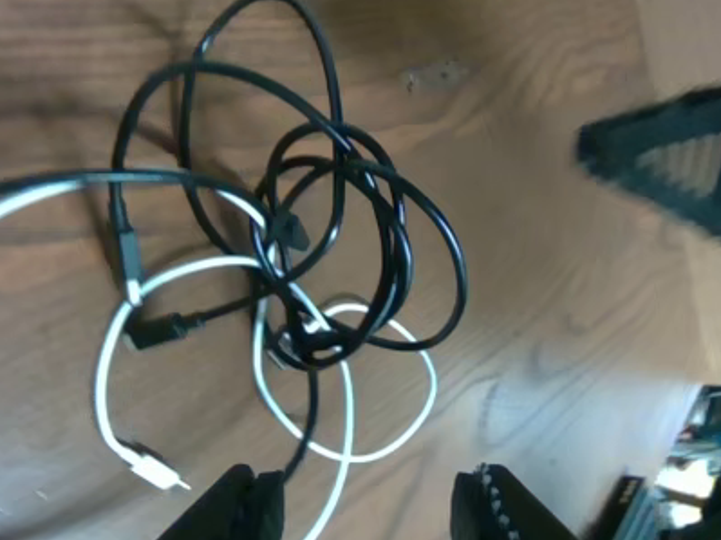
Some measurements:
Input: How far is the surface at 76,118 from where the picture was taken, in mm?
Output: 236
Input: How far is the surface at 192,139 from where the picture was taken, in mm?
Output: 273
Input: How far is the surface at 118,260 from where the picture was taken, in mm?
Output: 241
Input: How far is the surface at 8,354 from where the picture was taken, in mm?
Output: 209
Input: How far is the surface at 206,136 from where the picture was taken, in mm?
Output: 279
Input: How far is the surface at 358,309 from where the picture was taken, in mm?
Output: 339
